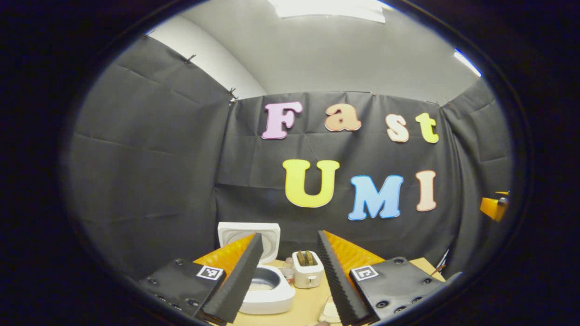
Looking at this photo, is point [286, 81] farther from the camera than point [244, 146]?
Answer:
yes
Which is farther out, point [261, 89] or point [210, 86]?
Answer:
point [261, 89]
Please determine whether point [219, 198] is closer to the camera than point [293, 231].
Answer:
no
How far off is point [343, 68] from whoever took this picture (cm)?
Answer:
205.1
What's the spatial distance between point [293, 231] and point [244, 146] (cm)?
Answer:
83.6
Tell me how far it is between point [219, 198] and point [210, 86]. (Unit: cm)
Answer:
110.4
